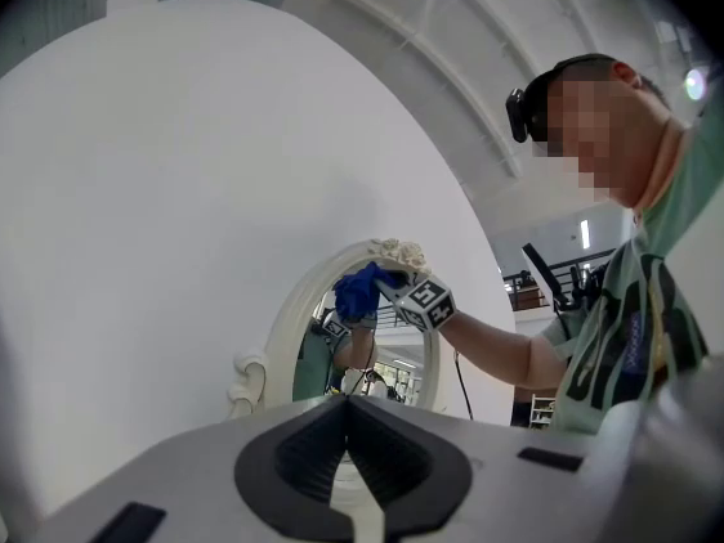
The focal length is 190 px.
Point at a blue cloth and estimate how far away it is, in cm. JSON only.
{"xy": [357, 294], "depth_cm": 42.8}
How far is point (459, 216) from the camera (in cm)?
105.3
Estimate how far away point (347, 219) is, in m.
0.492
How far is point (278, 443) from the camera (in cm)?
5.9
